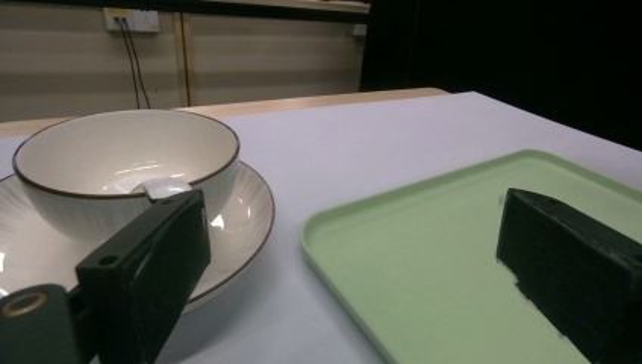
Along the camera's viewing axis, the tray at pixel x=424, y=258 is 24.5 centimeters out.
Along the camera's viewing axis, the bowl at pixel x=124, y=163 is 23.1 centimeters out.
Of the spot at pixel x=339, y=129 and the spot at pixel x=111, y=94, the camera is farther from the spot at pixel x=111, y=94.
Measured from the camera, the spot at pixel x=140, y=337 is 6.2 centimeters away.
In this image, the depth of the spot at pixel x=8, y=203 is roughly 20.8 centimeters.
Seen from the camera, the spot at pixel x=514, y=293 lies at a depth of 22.7 centimeters.
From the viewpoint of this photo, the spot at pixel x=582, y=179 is 39.4 centimeters away.
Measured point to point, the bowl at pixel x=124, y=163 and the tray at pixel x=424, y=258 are 22.8 centimeters apart.
